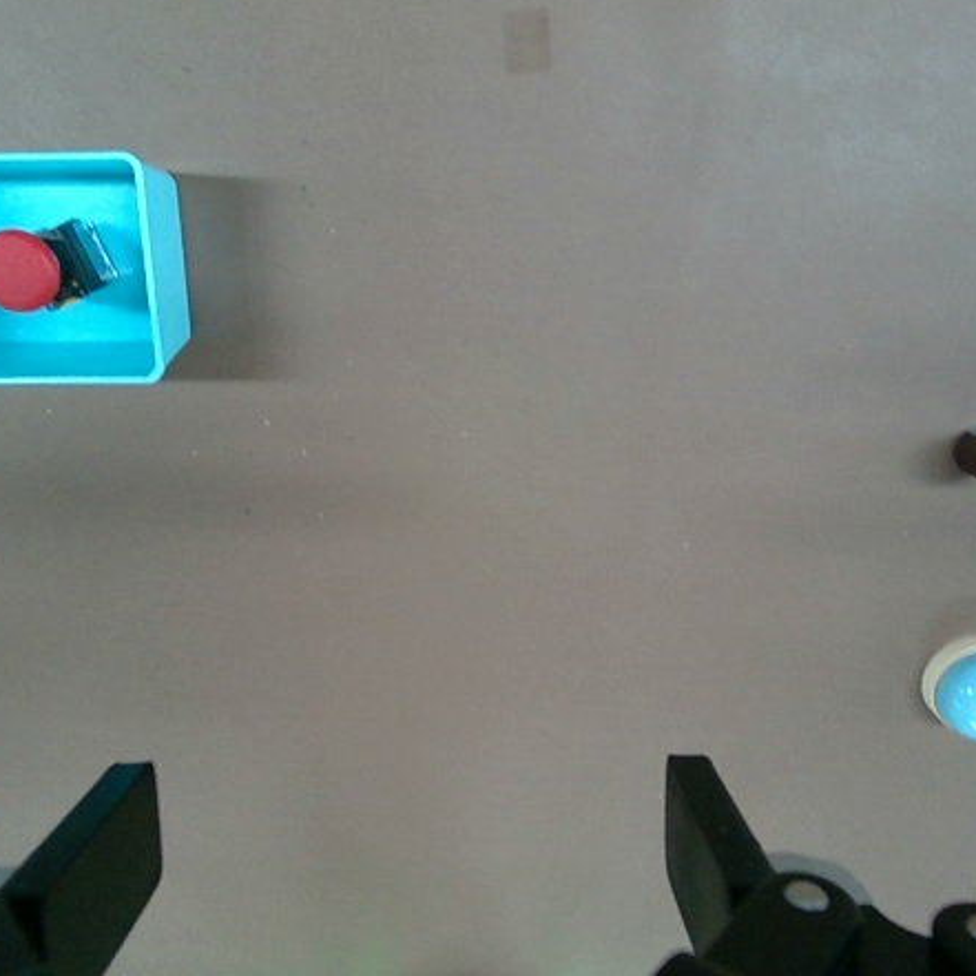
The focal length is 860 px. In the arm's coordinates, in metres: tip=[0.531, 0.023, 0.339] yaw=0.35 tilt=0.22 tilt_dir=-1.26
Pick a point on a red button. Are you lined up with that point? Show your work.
Red button: pixel (14, 266)
Spot straight below the gripper: (457, 382)
Gap right in the image ≈ -0.203 m
Gap up in the image ≈ 0.076 m
Image right, in the arm's axes = (cos(yaw), sin(yaw)) = (cos(0.35), sin(0.35)) = (0.939, 0.343)
Image up, in the arm's axes = (-sin(yaw), cos(yaw)) = (-0.343, 0.939)
Move = gap right · image right + gap up · image up = -0.203 · (0.939, 0.343) + 0.076 · (-0.343, 0.939) = (-0.217, 0.002) m
Goal = tip + move = (0.531, 0.023) + (-0.217, 0.002) = (0.314, 0.025) m
Length of the move = √((-0.217)² + 0.002²) = 0.217 m
Lined up (within 0.02 m)? 0.217 ≥ 0.02, so no
